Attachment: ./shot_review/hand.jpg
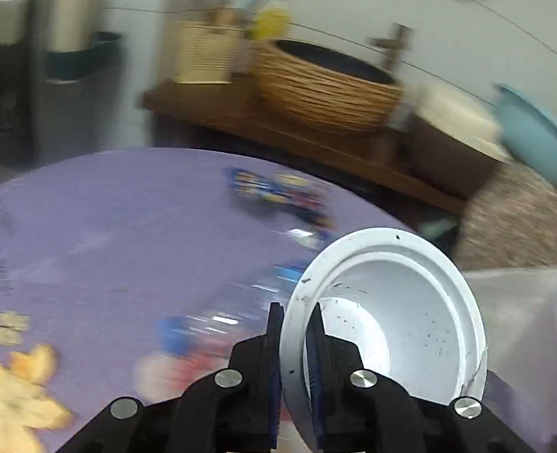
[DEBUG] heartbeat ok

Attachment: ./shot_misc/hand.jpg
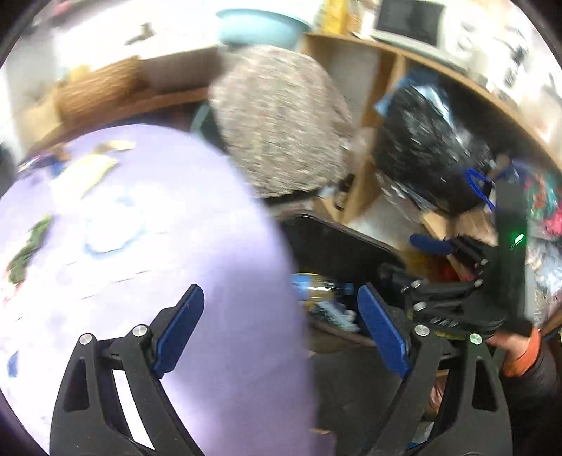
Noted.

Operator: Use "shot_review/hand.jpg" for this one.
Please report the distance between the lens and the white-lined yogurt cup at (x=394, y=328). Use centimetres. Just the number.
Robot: 13.4
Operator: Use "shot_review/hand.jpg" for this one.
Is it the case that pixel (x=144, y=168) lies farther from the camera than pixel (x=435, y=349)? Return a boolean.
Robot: true
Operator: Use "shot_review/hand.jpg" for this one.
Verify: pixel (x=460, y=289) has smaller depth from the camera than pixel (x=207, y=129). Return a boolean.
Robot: true
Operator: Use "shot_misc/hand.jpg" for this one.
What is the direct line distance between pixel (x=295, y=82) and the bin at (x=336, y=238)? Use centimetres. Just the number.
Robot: 48.0
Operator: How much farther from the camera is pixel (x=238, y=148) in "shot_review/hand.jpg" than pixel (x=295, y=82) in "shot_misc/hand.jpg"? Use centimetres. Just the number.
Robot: 19.5
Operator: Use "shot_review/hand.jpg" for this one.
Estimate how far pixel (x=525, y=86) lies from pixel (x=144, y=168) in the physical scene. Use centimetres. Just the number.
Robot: 113.4
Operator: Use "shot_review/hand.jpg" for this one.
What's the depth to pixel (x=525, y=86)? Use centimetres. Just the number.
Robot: 82.7
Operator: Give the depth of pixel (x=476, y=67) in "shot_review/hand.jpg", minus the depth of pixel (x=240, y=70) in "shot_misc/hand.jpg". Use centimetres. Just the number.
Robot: 36.0
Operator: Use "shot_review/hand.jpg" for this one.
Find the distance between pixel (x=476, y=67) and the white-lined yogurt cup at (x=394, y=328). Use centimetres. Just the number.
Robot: 106.4
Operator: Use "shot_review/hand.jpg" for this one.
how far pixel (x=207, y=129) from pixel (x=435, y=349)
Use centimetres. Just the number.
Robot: 71.3
